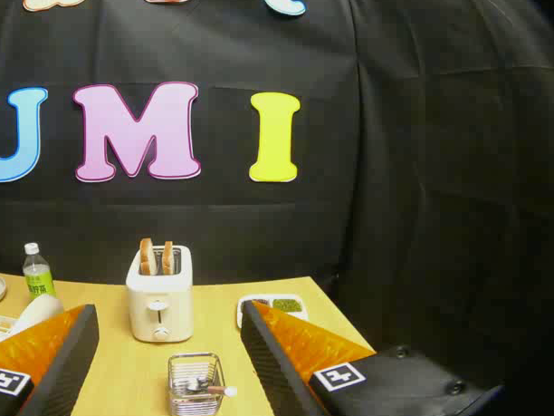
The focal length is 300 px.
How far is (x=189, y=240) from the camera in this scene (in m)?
0.819

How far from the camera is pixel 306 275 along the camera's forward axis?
3.360ft

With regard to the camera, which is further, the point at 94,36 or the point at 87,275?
the point at 87,275

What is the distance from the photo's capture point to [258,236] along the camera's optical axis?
906 millimetres

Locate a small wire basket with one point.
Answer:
(195,386)

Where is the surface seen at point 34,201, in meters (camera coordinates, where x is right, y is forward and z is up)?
(-0.649, 0.610, 0.010)

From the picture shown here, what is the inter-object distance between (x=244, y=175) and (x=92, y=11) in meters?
0.734

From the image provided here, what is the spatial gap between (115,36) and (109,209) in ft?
1.884

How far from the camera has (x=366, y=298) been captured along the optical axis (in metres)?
1.001

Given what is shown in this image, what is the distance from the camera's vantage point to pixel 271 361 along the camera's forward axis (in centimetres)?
10.4

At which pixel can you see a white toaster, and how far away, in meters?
[159,300], 0.454 meters

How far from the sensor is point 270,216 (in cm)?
90.8

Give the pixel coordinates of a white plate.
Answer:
[38, 312]

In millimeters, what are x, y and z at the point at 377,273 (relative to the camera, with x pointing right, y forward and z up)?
(362, 969, -252)

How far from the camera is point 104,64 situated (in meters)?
0.608

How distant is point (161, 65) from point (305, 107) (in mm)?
454

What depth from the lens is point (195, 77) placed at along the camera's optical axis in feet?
2.373

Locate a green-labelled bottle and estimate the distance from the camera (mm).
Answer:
(37, 272), 430 mm

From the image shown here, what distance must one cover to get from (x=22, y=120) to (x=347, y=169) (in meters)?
1.022
